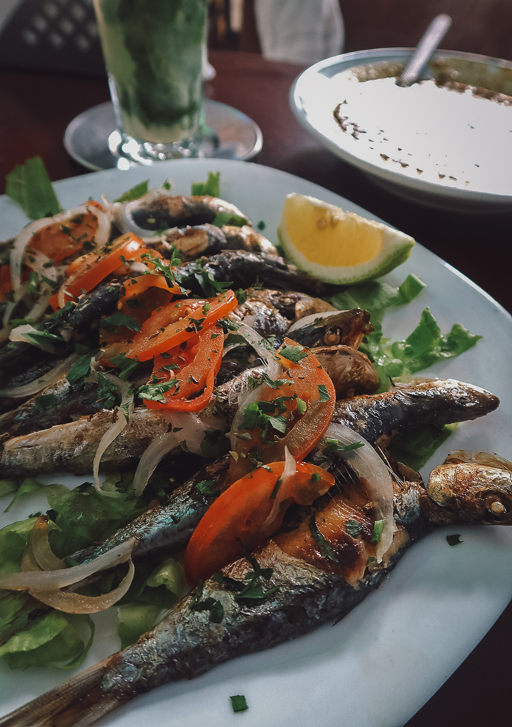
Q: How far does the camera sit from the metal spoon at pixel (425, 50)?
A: 45.8 cm.
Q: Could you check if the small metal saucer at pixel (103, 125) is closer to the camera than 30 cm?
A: Nope.
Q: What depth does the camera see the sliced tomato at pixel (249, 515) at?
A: 20.8 cm.
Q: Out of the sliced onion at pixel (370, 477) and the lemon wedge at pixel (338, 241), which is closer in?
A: The sliced onion.
